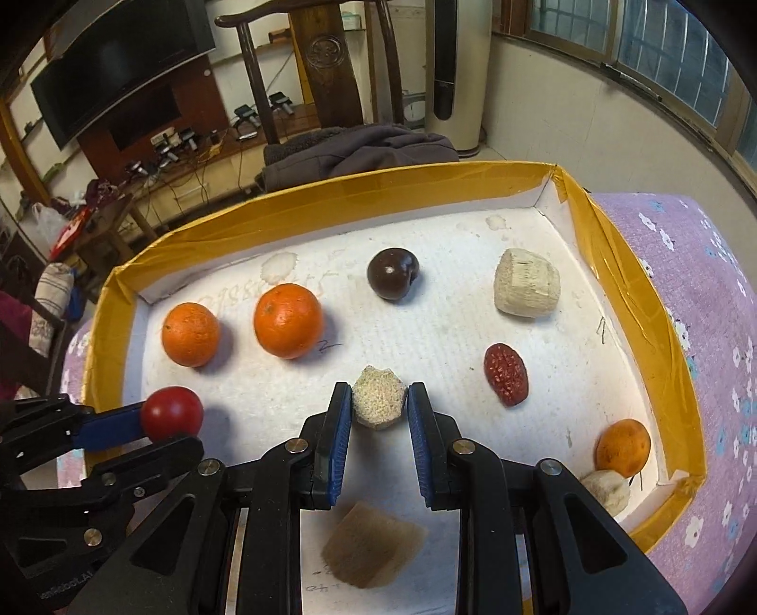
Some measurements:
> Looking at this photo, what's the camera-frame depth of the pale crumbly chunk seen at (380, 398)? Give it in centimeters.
It's roughly 11.4 centimeters from the lens.
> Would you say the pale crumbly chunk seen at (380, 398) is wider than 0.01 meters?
yes
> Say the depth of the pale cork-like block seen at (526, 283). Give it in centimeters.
That's 12.5 centimeters.
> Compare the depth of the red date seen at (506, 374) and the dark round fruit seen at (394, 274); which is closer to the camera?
Looks like the red date.
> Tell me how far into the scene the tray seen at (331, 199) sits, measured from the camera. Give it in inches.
It's roughly 6.0 inches from the lens.
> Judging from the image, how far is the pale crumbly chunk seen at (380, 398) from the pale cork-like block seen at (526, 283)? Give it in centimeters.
Roughly 8.6 centimeters in a straight line.
